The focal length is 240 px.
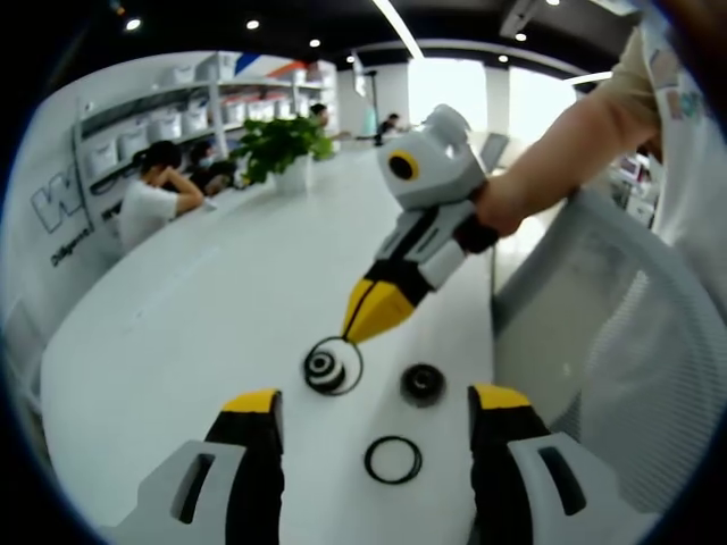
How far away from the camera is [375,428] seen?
18.2cm

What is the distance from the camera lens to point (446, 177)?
15.6 centimetres

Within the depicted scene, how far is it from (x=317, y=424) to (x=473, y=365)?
0.164 meters

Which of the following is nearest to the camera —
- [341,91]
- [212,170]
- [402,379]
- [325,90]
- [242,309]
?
[402,379]

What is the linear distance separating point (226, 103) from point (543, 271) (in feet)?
9.346

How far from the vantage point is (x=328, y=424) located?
187 mm

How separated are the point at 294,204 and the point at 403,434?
660mm

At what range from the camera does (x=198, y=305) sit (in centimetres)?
32.8

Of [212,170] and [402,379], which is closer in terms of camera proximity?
[402,379]

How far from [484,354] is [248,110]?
3050 millimetres

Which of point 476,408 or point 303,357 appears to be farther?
point 303,357

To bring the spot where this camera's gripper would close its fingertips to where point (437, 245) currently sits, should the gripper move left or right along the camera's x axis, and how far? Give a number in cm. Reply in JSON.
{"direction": "right", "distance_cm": 4.0}

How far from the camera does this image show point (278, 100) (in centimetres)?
242.0

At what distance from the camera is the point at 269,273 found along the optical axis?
387 mm

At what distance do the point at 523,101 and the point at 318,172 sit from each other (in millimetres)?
5268

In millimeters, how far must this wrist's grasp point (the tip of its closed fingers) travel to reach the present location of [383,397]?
105

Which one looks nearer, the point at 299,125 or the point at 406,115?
the point at 299,125

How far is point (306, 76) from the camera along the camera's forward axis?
2732 millimetres

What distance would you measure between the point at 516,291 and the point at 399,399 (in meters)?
0.194

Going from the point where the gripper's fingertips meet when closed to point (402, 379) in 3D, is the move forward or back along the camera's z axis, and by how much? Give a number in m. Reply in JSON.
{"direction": "forward", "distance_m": 0.086}

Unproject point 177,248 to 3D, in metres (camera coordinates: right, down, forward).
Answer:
(-0.567, -0.092, 0.541)

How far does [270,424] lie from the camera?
2.92 inches

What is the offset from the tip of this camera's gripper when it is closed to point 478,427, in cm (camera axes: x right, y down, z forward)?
(3.9, 0.0, -4.0)

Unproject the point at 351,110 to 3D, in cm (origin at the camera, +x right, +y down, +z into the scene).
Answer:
(-39.3, -347.1, 409.0)

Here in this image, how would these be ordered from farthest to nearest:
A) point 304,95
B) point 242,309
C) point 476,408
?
point 304,95 > point 242,309 > point 476,408

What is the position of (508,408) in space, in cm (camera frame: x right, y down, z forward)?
(5.6, 5.2, 7.6)

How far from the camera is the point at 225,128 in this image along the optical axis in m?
1.753
